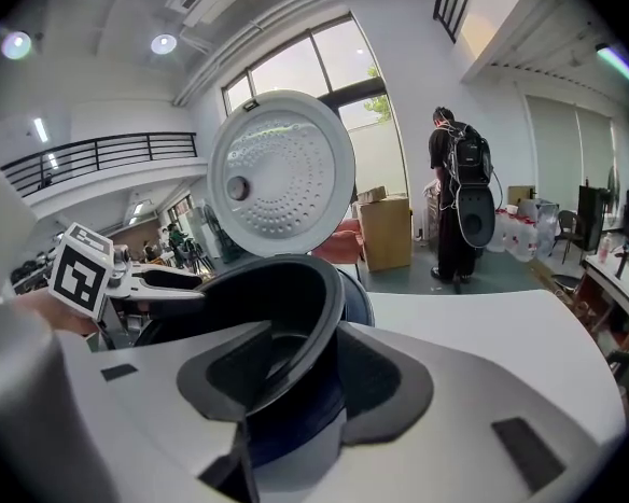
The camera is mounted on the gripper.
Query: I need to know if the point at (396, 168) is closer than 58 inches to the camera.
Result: No
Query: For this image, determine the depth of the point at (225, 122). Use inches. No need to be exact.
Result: ~8 inches
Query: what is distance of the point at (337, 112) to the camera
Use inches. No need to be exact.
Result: ~90 inches
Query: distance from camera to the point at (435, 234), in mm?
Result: ~1701 millimetres
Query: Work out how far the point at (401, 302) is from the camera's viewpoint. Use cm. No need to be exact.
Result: ~41 centimetres
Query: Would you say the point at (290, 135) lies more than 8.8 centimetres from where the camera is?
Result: Yes
